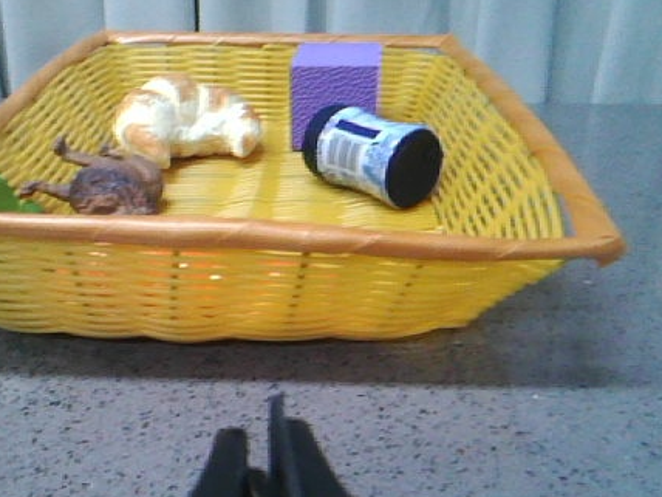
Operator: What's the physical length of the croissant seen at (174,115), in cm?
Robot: 9.5 centimeters
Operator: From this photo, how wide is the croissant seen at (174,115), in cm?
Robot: 5.5 centimeters
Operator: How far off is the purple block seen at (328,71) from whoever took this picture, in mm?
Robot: 508 millimeters
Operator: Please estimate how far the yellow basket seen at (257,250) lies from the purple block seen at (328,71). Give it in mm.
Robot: 285 millimeters
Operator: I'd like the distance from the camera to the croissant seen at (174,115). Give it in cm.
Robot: 50.2 centimeters
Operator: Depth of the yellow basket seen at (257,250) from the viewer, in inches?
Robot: 10.1 inches
